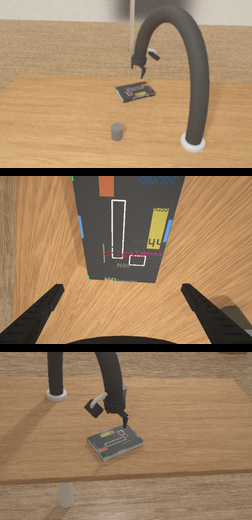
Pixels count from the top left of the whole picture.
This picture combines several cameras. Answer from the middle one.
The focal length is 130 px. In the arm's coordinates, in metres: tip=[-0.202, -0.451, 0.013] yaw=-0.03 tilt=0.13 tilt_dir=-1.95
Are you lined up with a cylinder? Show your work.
Cylinder: at (239, 318)
Going straight down, the gripper lands at: (124, 234)
Gap right in the image ~ 0.247 m
Gap up in the image ~ -0.190 m
Image right, in the arm's axes = (cos(yaw), sin(yaw)) = (cos(-0.03), sin(-0.03)) = (1.000, -0.030)
Image up, in the arm's axes = (-sin(yaw), cos(yaw)) = (0.030, 1.000)
Move = gap right * image right + gap up * image up = 0.247 * (1.000, -0.030) + (-0.190) * (0.030, 1.000) = (0.241, -0.197) m
New position = tip + move = (-0.202, -0.451) + (0.241, -0.197) = (0.039, -0.648) m
Distance to move = sqrt(0.241**2 + (-0.197)**2) = 0.311 m
Lined up (within 0.02 m)? 0.311 >= 0.02, so no
